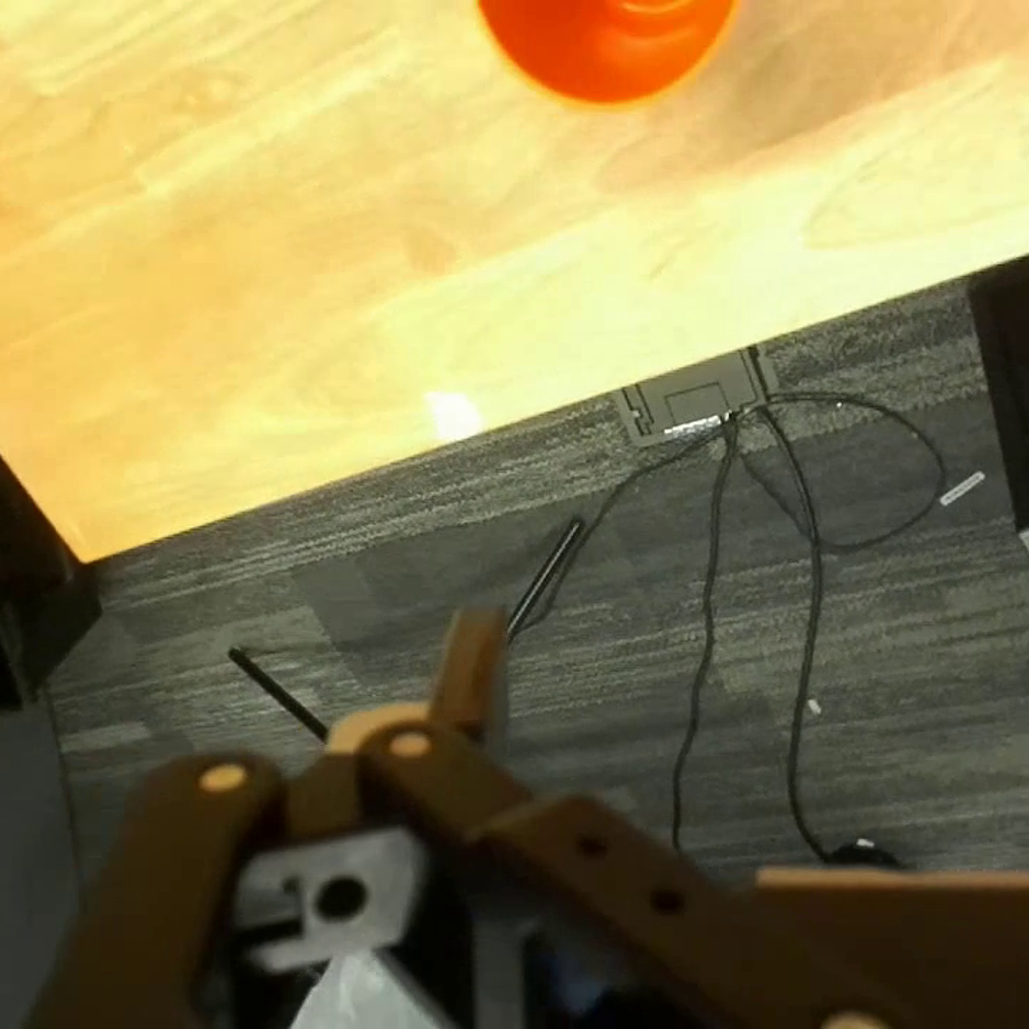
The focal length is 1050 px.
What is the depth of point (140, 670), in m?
1.698
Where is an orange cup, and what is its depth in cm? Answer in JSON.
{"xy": [610, 45], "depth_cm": 32.5}
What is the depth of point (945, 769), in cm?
145.3
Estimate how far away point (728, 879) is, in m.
1.659
